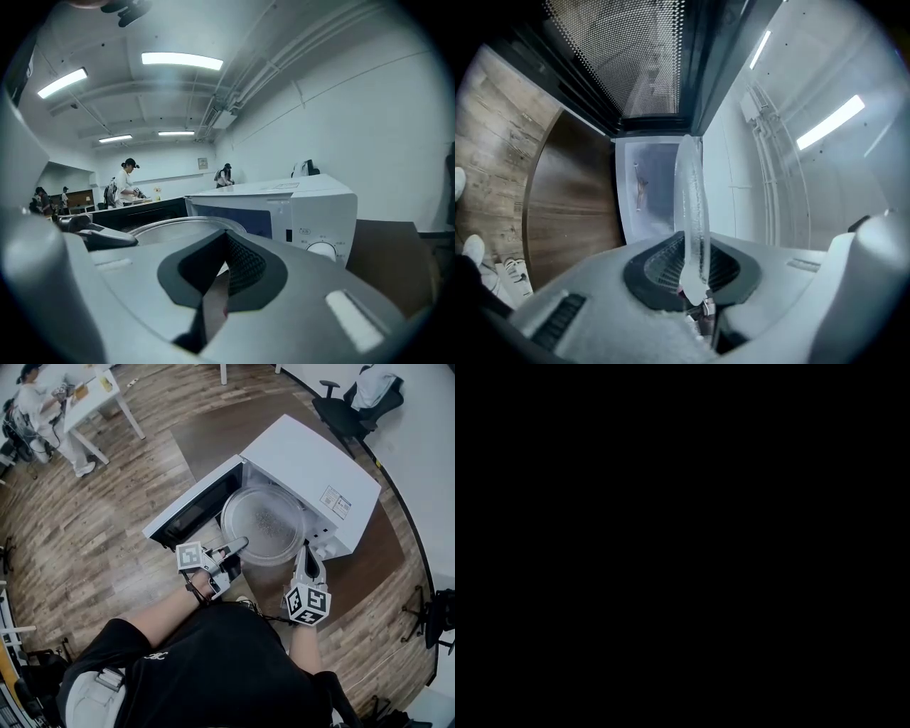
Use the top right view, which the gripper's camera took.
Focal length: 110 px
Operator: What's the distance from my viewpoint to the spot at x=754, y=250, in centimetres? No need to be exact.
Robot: 6 centimetres
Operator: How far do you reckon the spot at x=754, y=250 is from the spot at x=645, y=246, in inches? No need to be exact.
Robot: 3 inches
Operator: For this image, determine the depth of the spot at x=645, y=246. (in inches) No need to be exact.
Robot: 3 inches
